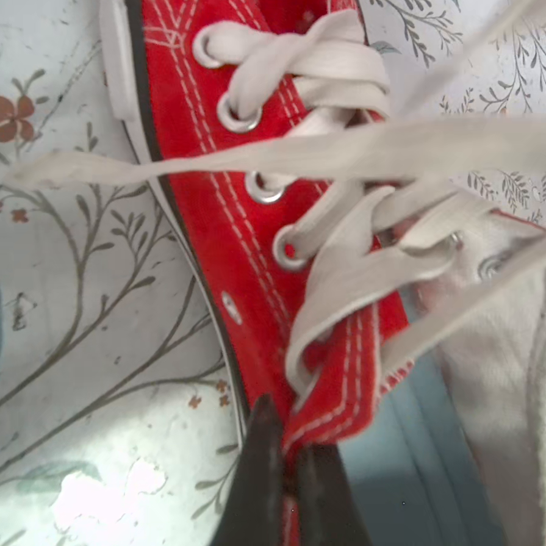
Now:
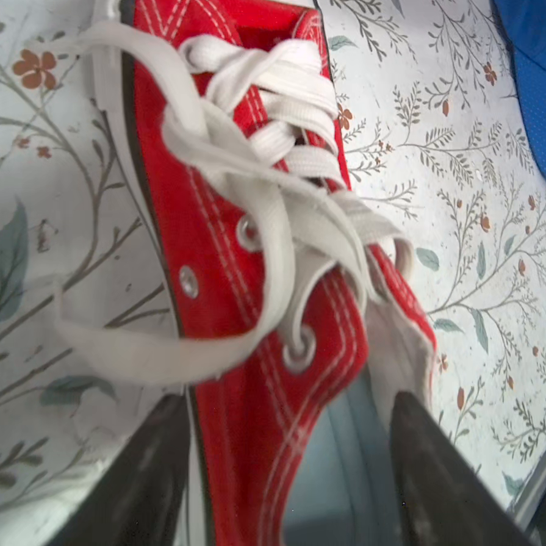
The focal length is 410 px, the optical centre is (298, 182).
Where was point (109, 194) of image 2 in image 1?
[96, 257]
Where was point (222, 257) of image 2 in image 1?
moved
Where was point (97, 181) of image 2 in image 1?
[82, 243]
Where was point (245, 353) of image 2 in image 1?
moved
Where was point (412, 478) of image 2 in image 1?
on the gripper
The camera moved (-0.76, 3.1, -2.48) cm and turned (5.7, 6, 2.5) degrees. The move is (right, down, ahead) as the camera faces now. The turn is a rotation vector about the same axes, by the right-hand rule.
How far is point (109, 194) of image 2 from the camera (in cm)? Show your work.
In image 1: (96, 257)
Lens distortion: small
Without the rotation = (96, 257) rotated by (-5.7, -6, -2.5) degrees = (38, 317)
Shift in y = 317 - 194 = 123 px
Pixels from centre = 317 - 182 = 135 px
Depth = (focal length · move down - pixels from centre · move ahead) / shift = (410 · 3.1 - 135 · (-2.48)) / 123 = (1271 - (-334.8)) / 123 = 1605.8 / 123 = 13.1 cm
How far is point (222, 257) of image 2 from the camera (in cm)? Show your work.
In image 1: it moved, so can't triangulate
Depth ≈ 9.9 cm
